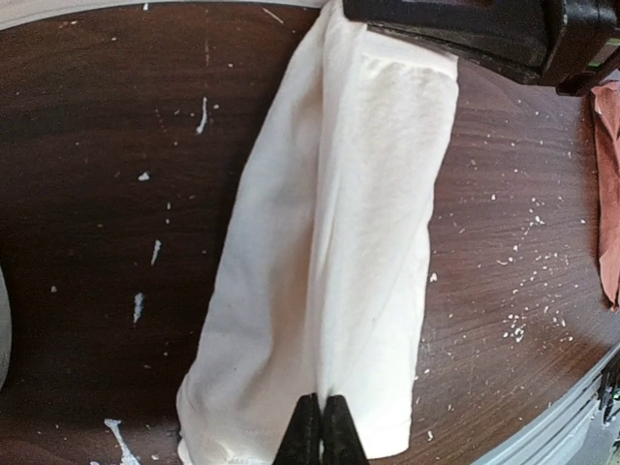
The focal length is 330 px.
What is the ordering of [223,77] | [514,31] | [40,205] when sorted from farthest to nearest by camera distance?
1. [223,77]
2. [40,205]
3. [514,31]

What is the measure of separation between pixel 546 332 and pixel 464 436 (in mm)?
116

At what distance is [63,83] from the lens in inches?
3.73

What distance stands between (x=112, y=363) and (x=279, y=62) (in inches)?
5.80

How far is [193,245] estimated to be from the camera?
120 mm

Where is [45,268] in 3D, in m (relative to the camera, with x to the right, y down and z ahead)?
(-0.106, 0.010, 0.095)

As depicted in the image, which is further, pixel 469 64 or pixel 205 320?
pixel 469 64

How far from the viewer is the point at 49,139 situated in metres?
0.09

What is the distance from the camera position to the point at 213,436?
0.370 ft

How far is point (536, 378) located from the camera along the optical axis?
0.22 meters

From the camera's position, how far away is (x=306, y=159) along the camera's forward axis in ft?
0.42

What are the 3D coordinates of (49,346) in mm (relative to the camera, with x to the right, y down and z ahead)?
(-108, 42, 95)

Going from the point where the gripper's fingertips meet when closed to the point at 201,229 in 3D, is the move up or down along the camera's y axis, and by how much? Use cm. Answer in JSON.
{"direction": "up", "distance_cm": 5.7}

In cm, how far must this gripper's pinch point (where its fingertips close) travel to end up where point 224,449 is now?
5.5

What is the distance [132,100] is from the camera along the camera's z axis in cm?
10.8

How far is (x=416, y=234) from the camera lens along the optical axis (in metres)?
0.15

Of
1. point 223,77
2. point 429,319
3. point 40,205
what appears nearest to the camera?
point 40,205

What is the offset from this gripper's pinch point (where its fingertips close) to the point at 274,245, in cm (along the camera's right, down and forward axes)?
(-1.8, -5.1, 3.2)

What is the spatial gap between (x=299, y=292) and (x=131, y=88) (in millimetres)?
108

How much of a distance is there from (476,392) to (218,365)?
17.0 cm

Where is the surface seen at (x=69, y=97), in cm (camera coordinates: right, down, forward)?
(-10.2, -5.9, 9.7)

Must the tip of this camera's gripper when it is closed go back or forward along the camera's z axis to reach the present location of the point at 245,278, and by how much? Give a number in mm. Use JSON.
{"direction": "forward", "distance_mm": 31}

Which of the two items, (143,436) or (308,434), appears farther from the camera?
(143,436)

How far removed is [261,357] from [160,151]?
0.295ft

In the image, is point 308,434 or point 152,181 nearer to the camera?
point 308,434

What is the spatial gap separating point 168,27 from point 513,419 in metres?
0.35

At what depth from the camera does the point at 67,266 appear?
9.9 cm
